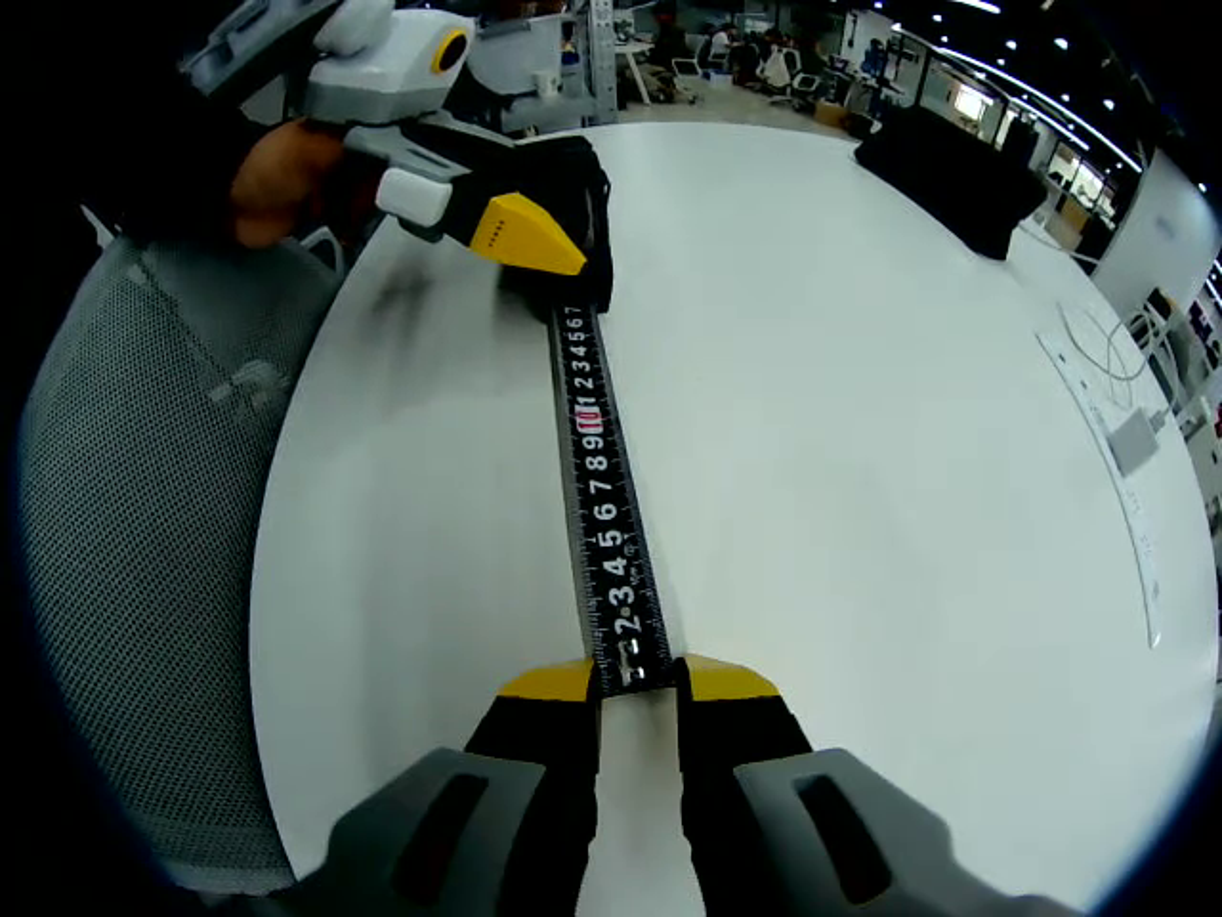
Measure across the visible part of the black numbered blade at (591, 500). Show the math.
Physical span ≈ 2.4 cm
Edges: (567, 506), (634, 492)
Apparent span = sqrt((634 - 567)^2 + (506 - 492)^2) = 68 px
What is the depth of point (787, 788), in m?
0.05
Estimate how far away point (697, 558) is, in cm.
14.1
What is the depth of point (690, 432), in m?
0.17
